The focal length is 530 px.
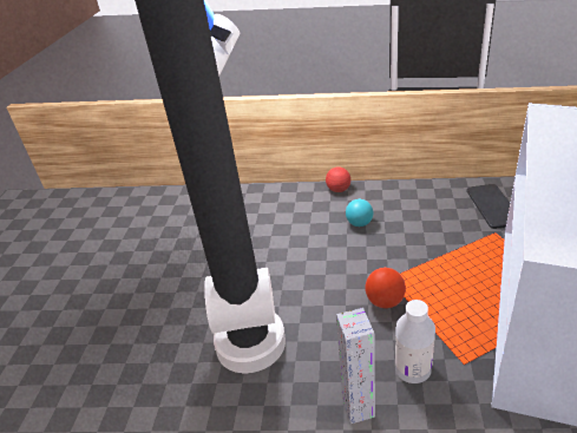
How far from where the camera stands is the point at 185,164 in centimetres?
61.8

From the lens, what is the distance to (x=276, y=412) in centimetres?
76.2

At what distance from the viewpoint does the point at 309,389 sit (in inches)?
30.85

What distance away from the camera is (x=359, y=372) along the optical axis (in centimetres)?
66.5

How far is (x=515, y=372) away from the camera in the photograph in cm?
66.2

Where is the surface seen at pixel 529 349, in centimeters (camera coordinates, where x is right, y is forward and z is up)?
(29.9, 63.0, -16.6)

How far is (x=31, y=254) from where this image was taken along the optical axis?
111.8 cm

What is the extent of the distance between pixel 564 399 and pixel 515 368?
80 mm

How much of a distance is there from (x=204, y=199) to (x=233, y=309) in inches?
7.57

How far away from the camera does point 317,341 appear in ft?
2.798

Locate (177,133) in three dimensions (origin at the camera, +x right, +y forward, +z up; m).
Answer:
(-0.120, 0.592, 0.090)

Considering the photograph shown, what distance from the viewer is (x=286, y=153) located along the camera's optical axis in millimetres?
1352

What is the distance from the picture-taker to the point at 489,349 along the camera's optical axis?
2.609 ft

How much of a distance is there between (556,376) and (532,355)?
0.153ft

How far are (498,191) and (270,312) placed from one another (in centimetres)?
62.0

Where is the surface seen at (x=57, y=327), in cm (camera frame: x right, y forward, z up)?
(-39.2, 94.7, -18.9)
